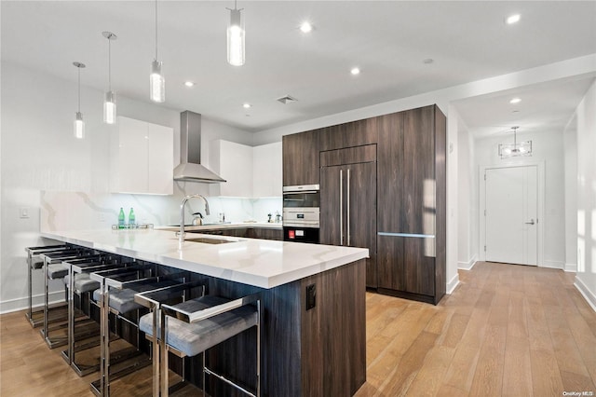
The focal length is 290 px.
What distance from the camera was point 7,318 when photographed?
123 inches

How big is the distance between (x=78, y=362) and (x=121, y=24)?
9.18ft

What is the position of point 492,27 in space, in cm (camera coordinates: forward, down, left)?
(257, -151, -171)

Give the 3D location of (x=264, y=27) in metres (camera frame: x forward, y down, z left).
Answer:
(2.60, -1.52, 0.30)

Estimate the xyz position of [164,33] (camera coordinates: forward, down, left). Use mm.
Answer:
(2672, -1514, 1224)

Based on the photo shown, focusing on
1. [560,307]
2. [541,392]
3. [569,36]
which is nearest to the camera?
[541,392]

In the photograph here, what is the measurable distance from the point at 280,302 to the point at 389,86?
3425 millimetres

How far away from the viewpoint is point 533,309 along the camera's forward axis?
334 centimetres

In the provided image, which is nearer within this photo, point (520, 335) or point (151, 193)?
point (520, 335)

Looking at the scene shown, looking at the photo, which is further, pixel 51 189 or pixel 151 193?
pixel 151 193

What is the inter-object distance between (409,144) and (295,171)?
182 cm

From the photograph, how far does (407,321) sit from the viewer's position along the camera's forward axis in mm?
2996

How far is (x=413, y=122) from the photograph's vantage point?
3.63m

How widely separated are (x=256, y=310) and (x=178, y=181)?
3859mm

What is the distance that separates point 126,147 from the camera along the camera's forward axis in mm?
3939

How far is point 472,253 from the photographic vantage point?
612cm

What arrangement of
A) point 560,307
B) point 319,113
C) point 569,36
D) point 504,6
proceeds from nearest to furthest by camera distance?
point 504,6 < point 569,36 < point 560,307 < point 319,113

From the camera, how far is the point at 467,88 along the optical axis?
3777 mm

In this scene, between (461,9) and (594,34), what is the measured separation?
1459 mm

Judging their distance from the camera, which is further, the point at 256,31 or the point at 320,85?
the point at 320,85

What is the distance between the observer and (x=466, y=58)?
3.12m

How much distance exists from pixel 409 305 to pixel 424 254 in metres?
0.63

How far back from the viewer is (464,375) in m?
2.05
